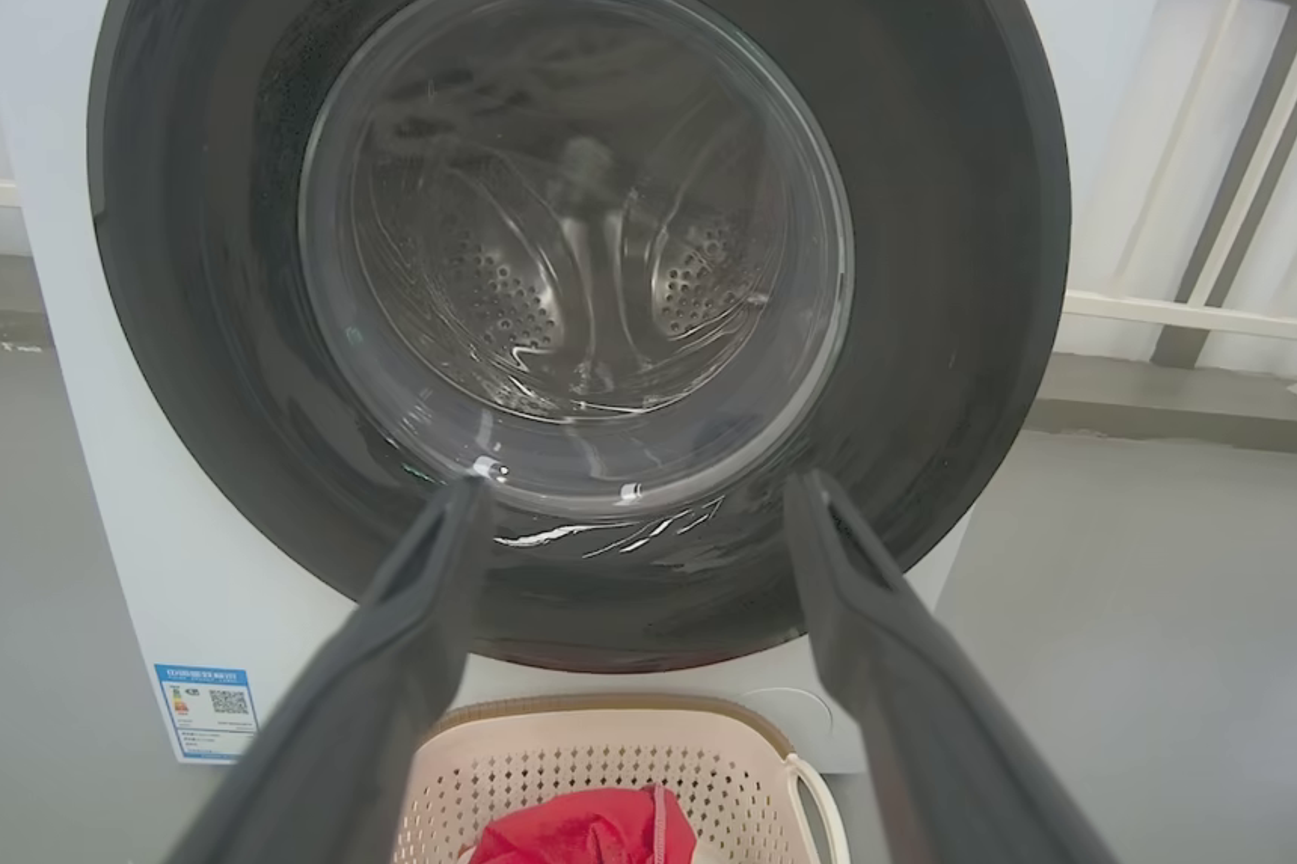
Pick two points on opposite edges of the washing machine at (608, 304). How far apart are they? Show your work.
True size ≈ 54.9 cm
Edges: (47, 304), (1059, 304)
Apparent size = 1059 - 47 = 1012 px
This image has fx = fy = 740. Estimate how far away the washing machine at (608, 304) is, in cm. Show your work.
Depth = focal length · true size / apparent size = 740 · 54.9 / 1012 = 40.1 cm
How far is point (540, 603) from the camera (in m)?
0.486
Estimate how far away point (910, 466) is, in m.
0.417
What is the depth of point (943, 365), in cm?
39.4
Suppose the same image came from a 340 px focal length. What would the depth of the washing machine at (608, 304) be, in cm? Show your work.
Depth = focal length · true size / apparent size = 340 · 54.9 / 1012 = 18.4 cm
